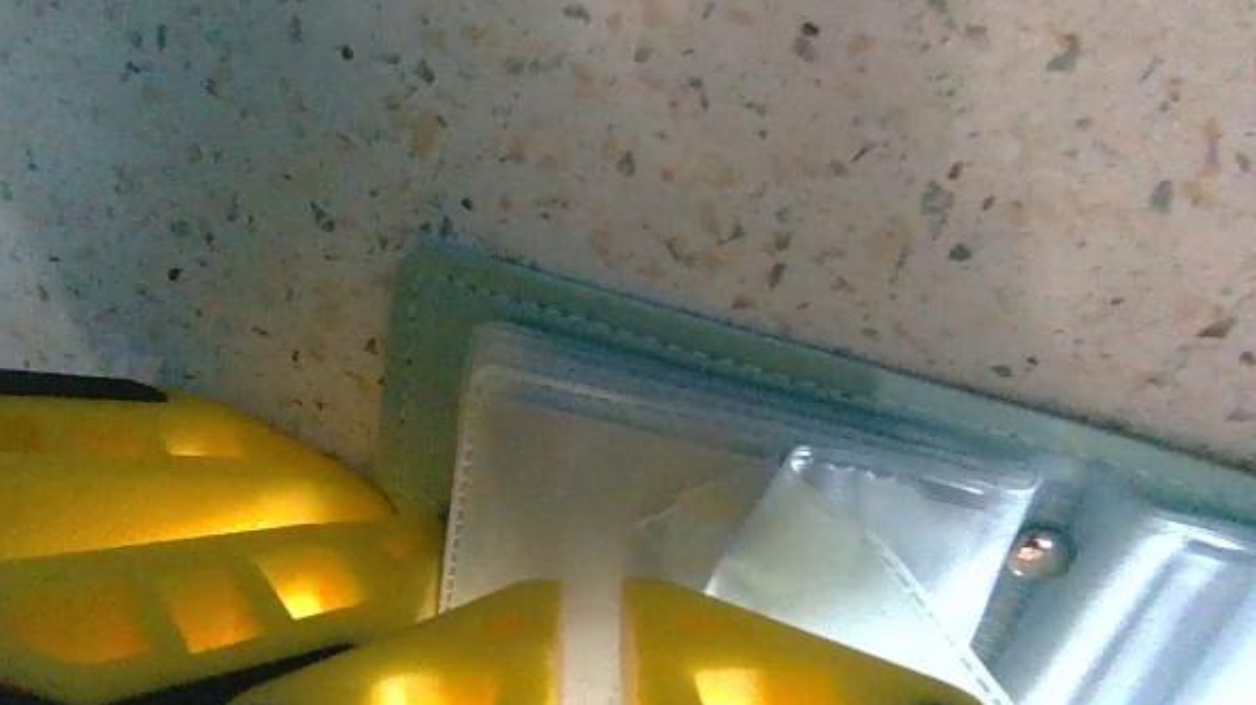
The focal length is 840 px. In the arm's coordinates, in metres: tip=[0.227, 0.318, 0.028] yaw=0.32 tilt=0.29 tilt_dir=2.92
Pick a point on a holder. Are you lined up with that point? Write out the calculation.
Holder: at (426, 354)
Where the gripper would land: (602, 587)
Gap right in the picture ~ -0.026 m
Gap up in the picture ~ 0.022 m
Picture right, in the arm's axes = (cos(yaw), sin(yaw)) = (cos(0.32), sin(0.32)) = (0.949, 0.315)
Picture up, in the arm's axes = (-sin(yaw), cos(yaw)) = (-0.315, 0.949)
Move = gap right * picture right + gap up * picture up = -0.026 * (0.949, 0.315) + 0.022 * (-0.315, 0.949) = (-0.032, 0.013) m
Target = tip + move = (0.227, 0.318) + (-0.032, 0.013) = (0.195, 0.331) m
Length of the move = sqrt((-0.032)**2 + 0.013**2) = 0.035 m
Lined up (within 0.02 m)? 0.035 >= 0.02, so no
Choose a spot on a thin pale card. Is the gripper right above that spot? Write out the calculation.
Thin pale card: at (590, 642)
Where the gripper would land: (602, 587)
Gap right in the picture ~ -0.001 m
Gap up in the picture ~ -0.008 m
Picture right, in the arm's axes = (cos(yaw), sin(yaw)) = (cos(0.32), sin(0.32)) = (0.949, 0.315)
Picture up, in the arm's axes = (-sin(yaw), cos(yaw)) = (-0.315, 0.949)
Move = gap right * picture right + gap up * picture up = -0.001 * (0.949, 0.315) + (-0.008) * (-0.315, 0.949) = (0.002, -0.008) m
Target = tip + move = (0.227, 0.318) + (0.002, -0.008) = (0.229, 0.310) m
Length of the move = sqrt(0.002**2 + (-0.008)**2) = 0.008 m
Lined up (within 0.02 m)? 0.008 < 0.02, so yes
